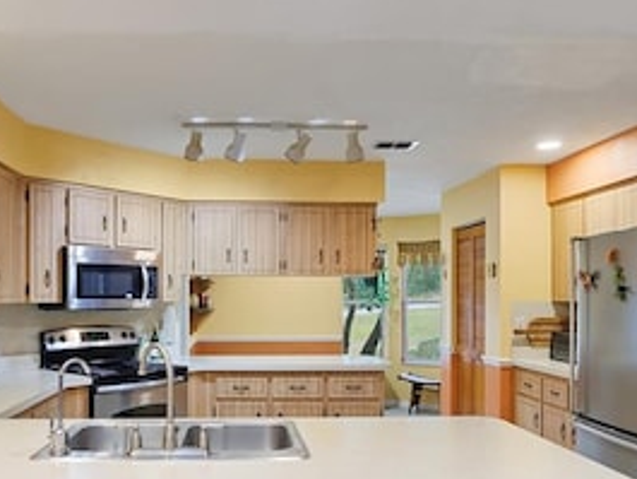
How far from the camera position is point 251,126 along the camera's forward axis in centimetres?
403

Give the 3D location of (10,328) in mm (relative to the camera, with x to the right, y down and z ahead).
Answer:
(-2008, 583, 4086)

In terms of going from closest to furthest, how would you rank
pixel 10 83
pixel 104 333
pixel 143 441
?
pixel 143 441 < pixel 10 83 < pixel 104 333

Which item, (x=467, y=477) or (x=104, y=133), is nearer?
(x=467, y=477)

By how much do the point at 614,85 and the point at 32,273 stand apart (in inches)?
131

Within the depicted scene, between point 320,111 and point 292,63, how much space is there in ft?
2.51

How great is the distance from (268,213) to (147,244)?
3.23ft

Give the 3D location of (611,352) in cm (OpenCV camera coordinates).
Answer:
(150, 61, 357)

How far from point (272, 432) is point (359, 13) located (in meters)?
1.62

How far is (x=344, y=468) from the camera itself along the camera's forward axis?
188cm

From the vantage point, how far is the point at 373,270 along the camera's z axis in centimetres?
531

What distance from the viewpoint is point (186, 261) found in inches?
202

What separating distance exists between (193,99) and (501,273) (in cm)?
295

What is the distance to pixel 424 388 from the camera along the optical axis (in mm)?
7611

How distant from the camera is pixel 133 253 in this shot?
179 inches

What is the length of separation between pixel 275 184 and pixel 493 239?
6.04 feet

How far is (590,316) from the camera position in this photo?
377 cm

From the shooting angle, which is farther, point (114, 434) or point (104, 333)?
point (104, 333)

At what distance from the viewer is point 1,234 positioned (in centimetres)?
357

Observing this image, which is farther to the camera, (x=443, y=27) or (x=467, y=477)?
(x=443, y=27)

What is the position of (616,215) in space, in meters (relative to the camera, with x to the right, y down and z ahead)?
(1.89, -0.13, 4.51)

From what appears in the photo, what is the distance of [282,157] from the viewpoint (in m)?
5.07

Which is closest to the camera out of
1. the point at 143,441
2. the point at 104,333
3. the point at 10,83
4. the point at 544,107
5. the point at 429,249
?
the point at 143,441
